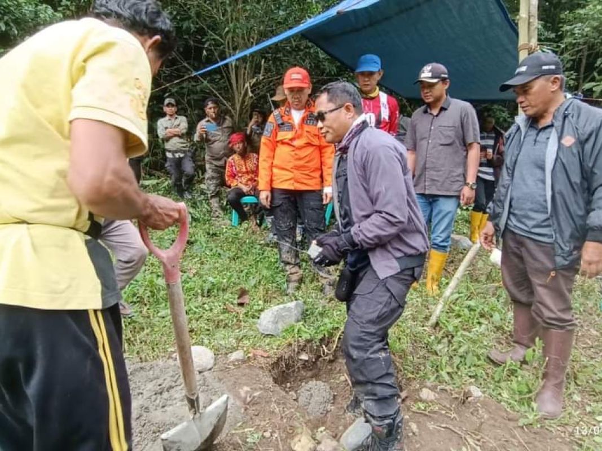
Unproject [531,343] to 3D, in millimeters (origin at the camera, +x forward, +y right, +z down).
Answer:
(2843, 1492, 761)

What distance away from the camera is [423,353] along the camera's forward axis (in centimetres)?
297

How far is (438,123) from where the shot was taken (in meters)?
3.81

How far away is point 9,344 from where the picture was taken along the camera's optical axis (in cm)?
100

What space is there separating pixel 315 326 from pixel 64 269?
234 centimetres

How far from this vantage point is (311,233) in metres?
4.04

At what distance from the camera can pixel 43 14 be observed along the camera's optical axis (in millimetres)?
4423

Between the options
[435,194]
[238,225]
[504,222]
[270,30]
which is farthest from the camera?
[270,30]

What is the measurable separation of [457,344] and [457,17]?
3362 mm

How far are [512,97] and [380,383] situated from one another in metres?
5.46

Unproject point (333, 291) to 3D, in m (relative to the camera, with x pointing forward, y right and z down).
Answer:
(3.84, 0.29, 0.58)

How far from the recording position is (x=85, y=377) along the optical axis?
3.46 feet

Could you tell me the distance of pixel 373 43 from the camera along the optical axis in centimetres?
522

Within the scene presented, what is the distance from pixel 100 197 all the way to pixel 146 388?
1.86m

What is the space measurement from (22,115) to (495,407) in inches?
104

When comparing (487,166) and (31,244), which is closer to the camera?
(31,244)

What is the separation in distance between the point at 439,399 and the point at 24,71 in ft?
8.32

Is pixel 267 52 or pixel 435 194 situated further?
pixel 267 52

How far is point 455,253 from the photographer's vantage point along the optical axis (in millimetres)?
4851

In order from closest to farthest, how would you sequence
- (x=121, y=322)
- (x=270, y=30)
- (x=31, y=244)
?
1. (x=31, y=244)
2. (x=121, y=322)
3. (x=270, y=30)

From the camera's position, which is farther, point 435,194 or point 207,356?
point 435,194

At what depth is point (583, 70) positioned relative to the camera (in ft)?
30.8

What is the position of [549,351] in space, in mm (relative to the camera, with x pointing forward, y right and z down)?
(2508, 1418, 719)
